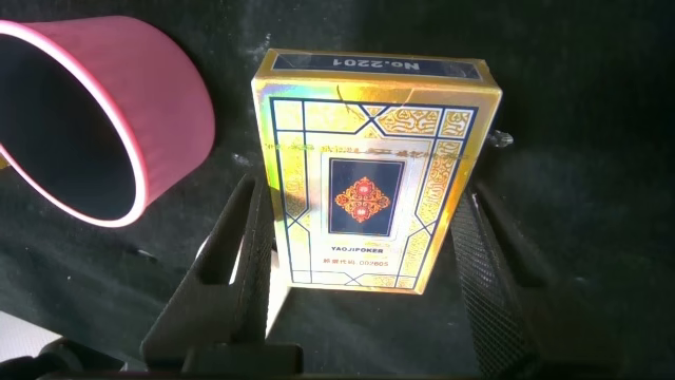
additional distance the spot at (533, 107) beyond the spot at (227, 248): 23 millimetres.
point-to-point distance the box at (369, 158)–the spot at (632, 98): 89 millimetres.
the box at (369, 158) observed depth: 109 millimetres.
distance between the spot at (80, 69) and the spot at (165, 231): 144 millimetres.
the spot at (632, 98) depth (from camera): 112 millimetres.
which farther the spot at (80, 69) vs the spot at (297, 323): The spot at (297, 323).
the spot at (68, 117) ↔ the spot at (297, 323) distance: 185 millimetres.
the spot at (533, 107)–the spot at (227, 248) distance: 115 millimetres.
